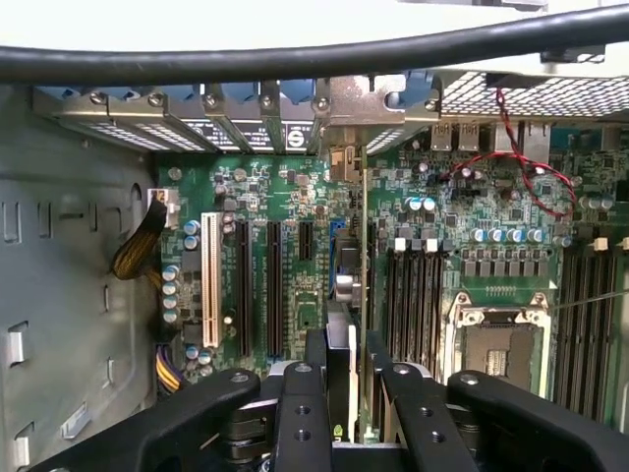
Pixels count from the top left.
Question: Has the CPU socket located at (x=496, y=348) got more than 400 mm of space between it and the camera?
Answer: no

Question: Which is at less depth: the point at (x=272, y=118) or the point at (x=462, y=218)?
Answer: the point at (x=272, y=118)

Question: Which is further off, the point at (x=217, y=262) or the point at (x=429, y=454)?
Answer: the point at (x=217, y=262)

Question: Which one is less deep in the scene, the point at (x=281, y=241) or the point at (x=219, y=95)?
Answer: the point at (x=219, y=95)

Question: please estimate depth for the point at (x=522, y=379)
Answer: 273 mm

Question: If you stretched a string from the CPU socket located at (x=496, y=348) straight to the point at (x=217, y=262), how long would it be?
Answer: 201 mm

